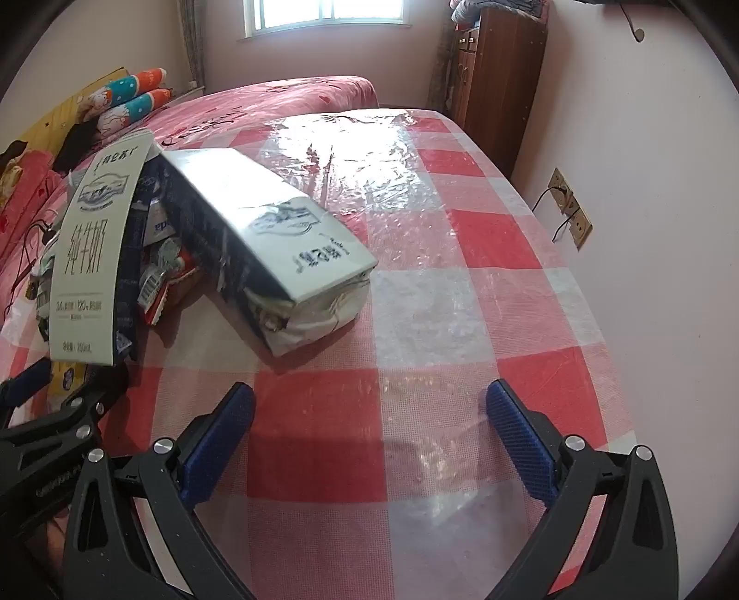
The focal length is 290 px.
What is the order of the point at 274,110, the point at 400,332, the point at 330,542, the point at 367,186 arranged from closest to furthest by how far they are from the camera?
the point at 330,542 < the point at 400,332 < the point at 367,186 < the point at 274,110

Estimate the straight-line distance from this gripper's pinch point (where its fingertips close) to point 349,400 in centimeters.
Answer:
2.0

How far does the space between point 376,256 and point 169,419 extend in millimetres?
141

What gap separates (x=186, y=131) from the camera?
63.2 centimetres

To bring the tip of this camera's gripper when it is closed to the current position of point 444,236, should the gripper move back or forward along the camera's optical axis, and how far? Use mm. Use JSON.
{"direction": "forward", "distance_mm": 43}

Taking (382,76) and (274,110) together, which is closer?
(274,110)

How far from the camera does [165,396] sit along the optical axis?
0.108 metres

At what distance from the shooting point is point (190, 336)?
12.8 cm

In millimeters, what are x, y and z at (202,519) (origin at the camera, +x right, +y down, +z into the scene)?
(-70, 88, 77)

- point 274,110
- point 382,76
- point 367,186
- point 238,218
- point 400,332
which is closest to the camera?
point 238,218

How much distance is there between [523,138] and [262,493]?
59.68 inches

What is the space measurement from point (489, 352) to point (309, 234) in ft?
0.316

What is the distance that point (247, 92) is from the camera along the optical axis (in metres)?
0.996

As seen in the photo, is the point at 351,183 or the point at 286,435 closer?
the point at 286,435

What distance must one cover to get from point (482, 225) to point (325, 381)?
0.145 metres

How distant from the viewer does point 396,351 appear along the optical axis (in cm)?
12.7

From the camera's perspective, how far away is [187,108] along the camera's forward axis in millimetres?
979

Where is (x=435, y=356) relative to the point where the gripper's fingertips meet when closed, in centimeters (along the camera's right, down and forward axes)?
(2.7, -1.4, -0.4)

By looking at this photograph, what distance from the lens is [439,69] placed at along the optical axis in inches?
63.09

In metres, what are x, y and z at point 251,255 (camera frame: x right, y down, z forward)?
(-0.042, -0.017, 0.092)

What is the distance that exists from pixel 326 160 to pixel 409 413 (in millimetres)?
225

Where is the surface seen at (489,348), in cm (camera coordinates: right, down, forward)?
(5.6, 2.0, 12.7)

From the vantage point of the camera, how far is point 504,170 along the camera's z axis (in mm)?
1241

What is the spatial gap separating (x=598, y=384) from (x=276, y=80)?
9.345 feet

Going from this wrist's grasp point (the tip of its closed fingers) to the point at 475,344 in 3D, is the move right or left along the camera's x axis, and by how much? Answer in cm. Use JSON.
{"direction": "right", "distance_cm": 4.8}

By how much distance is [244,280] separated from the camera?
9.8cm
